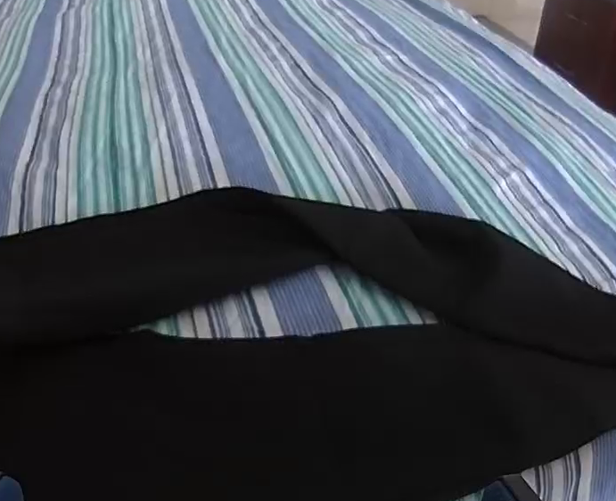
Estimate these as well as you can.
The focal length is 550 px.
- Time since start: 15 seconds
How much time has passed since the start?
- 15 seconds
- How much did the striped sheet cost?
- Can't tell from the photo.
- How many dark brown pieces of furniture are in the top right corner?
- One
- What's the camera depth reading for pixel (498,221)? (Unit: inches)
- 23.6 in
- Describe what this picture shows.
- A piece of black cloth lies across a bed-like surface covered with a blue, green and white striped sheet.
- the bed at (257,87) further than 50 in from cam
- No
